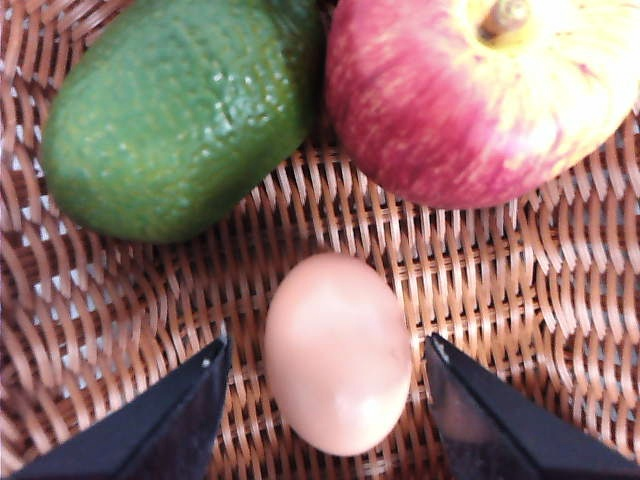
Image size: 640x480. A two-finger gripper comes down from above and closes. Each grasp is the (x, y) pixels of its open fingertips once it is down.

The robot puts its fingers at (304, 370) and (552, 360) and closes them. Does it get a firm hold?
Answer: No

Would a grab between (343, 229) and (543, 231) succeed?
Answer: No

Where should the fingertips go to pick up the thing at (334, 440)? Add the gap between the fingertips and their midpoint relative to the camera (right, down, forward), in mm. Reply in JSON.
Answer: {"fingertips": [[237, 330], [433, 338]], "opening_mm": 65, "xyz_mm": [1, 32, 151]}

